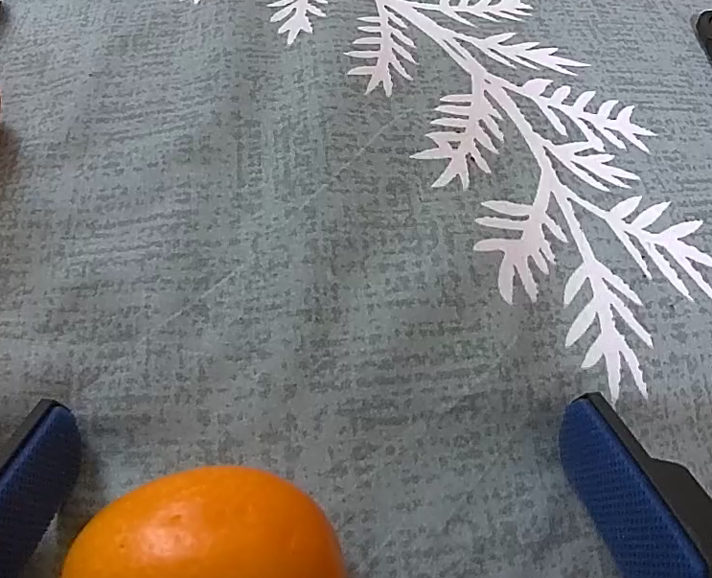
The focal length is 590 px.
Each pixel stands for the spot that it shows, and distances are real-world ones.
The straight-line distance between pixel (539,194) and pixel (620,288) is 3.1 cm.
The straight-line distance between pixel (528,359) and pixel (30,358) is 10.7 cm.
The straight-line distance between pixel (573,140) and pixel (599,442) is 8.9 cm.
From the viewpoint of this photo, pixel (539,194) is 14.1 cm away.
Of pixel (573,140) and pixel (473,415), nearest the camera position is pixel (473,415).
